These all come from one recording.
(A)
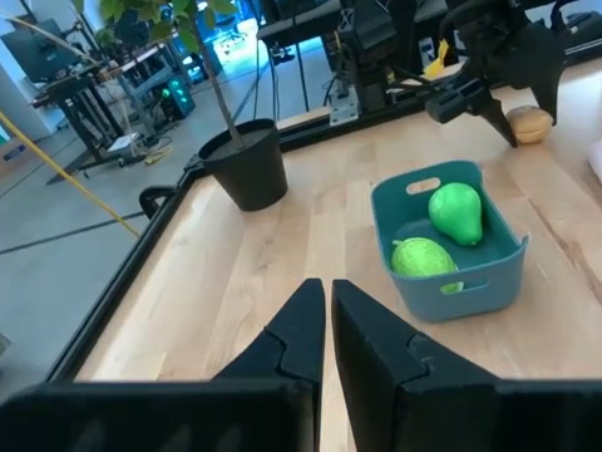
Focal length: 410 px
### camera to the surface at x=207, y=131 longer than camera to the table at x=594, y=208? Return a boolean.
true

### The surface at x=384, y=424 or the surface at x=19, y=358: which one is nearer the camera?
Of the surface at x=19, y=358 and the surface at x=384, y=424, the one nearer the lens is the surface at x=384, y=424.

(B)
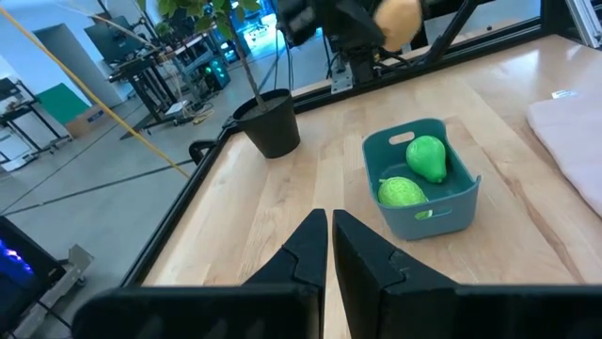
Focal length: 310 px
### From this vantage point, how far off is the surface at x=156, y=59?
The surface at x=156, y=59 sits 159.3 inches from the camera.

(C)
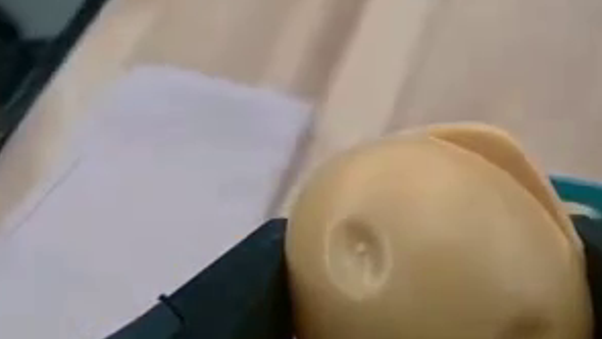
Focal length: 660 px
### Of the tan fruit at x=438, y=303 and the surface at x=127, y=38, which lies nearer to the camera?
Out of the tan fruit at x=438, y=303 and the surface at x=127, y=38, closest to the camera is the tan fruit at x=438, y=303.

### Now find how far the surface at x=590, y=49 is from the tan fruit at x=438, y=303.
Going straight from the tan fruit at x=438, y=303 to the surface at x=590, y=49 covers 12.6 inches.

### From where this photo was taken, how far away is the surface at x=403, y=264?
From the viewpoint of this photo, the surface at x=403, y=264 is 3.1 inches away.

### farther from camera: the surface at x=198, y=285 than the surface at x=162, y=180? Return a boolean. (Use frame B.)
false

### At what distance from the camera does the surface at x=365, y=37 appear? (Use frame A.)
The camera depth at the surface at x=365, y=37 is 23.8 inches.

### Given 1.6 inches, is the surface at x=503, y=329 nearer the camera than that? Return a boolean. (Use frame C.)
false

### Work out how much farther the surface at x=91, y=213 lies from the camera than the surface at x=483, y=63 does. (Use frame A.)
The front-to-back separation from the surface at x=483, y=63 back to the surface at x=91, y=213 is 113.1 inches.

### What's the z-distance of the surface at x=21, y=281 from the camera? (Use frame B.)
From where the picture was taken, the surface at x=21, y=281 is about 69.3 inches away.

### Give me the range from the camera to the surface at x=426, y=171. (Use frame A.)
The distance between the camera and the surface at x=426, y=171 comes out to 16.1 inches.

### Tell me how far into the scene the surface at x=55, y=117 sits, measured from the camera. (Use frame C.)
The z-distance from the camera to the surface at x=55, y=117 is 16.4 inches.

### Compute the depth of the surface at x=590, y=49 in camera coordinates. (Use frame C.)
The distance from the camera to the surface at x=590, y=49 is 13.8 inches.

